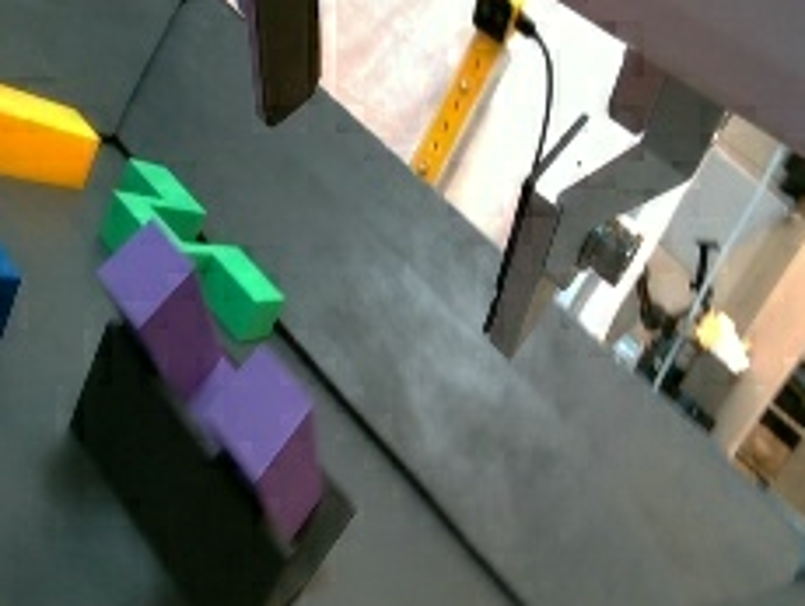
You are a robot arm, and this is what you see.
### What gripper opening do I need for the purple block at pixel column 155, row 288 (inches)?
1.2 inches.

